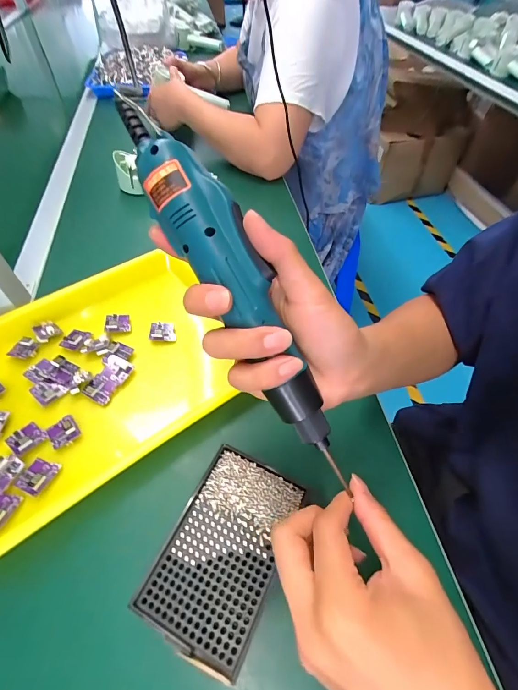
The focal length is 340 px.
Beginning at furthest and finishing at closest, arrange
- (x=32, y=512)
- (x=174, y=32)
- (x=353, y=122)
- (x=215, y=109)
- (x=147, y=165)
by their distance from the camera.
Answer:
(x=174, y=32) → (x=353, y=122) → (x=215, y=109) → (x=32, y=512) → (x=147, y=165)

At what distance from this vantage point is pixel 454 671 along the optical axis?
155mm

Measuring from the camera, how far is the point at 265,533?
0.275m

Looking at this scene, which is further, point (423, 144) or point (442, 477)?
point (423, 144)

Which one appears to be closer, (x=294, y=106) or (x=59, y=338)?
(x=59, y=338)

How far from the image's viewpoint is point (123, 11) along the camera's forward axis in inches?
40.28

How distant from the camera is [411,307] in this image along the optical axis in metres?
0.362

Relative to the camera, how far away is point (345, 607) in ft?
0.518

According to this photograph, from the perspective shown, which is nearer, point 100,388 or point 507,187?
point 100,388

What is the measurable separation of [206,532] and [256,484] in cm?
5.5

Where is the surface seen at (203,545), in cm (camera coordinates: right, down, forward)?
(-4.5, 16.2, 27.0)

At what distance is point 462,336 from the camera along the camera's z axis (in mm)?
333

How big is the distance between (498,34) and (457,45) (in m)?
0.204

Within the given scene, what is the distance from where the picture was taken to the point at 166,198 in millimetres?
186

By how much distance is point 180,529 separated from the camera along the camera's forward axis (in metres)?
0.277

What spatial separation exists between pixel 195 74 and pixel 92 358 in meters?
0.714

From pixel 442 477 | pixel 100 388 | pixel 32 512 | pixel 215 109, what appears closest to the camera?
pixel 32 512

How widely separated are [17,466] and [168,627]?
19.1 cm

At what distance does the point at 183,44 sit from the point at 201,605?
4.447 ft

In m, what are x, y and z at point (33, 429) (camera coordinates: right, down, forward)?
(-0.220, 0.083, 0.327)

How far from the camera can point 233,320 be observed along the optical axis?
19.7 centimetres

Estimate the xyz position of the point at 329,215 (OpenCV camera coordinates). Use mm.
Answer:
(176, -323, 833)

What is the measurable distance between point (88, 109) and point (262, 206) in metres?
0.528
